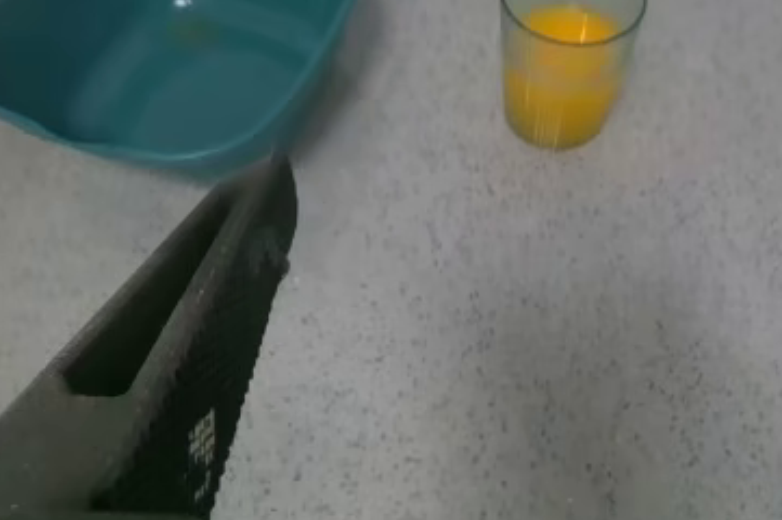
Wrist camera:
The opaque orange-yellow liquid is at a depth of 406 mm.
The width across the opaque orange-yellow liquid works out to 69 mm.
